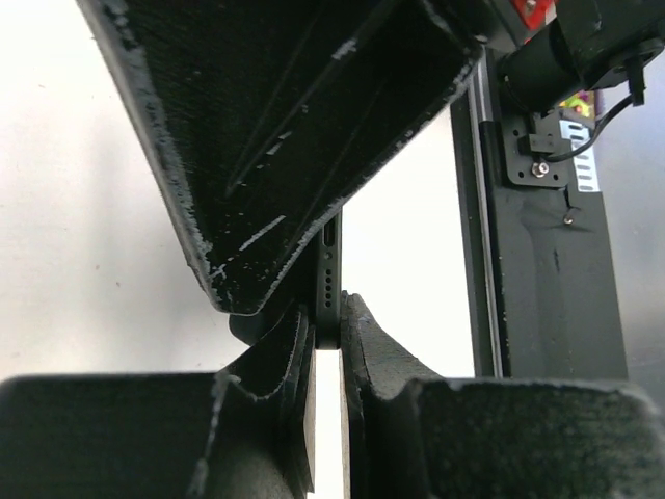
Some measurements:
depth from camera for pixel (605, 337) approx. 0.370 m
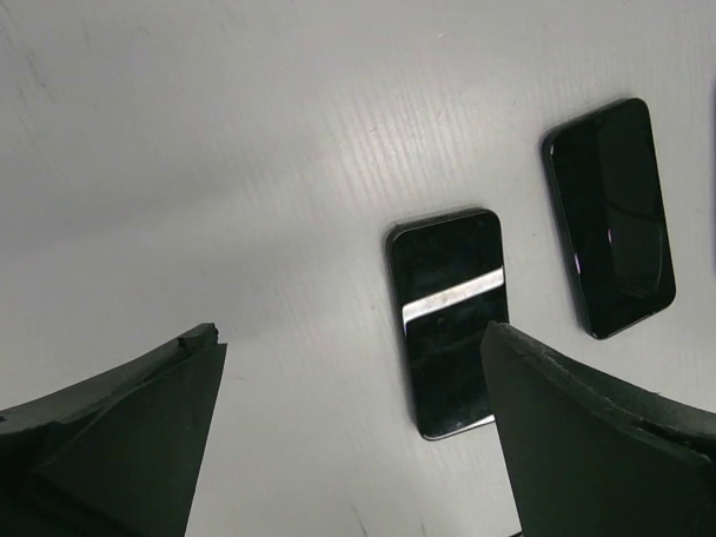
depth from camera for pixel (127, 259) approx. 0.235 m
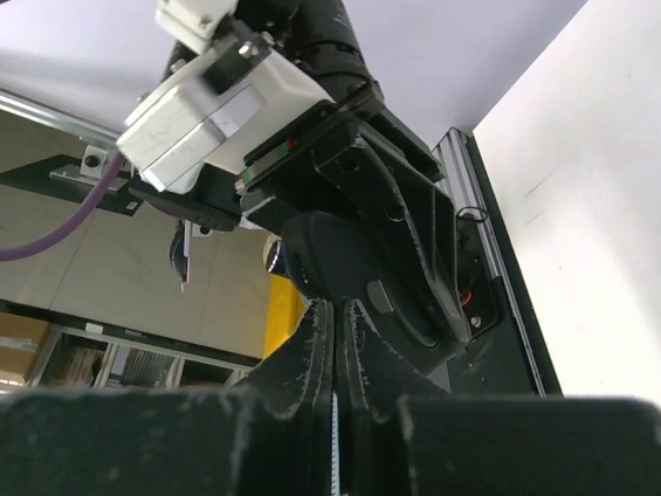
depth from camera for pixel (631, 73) approx. 0.495 m
